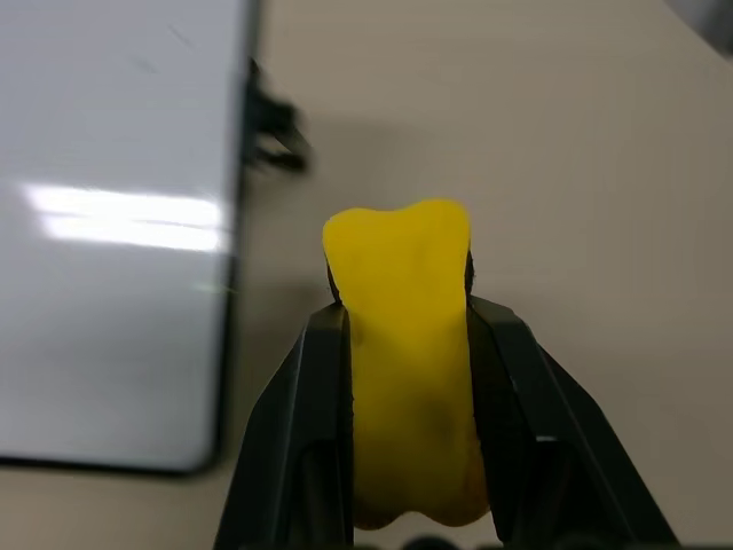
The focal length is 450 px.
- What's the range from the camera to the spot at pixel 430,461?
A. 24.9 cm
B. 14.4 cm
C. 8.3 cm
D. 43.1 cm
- C
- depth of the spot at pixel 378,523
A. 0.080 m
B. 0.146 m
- A
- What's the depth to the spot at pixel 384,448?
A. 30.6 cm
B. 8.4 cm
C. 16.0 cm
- B
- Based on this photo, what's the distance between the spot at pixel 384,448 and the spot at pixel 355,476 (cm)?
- 0.7 cm.
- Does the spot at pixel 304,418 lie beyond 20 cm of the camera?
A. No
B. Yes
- A
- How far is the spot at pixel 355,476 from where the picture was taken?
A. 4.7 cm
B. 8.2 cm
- B
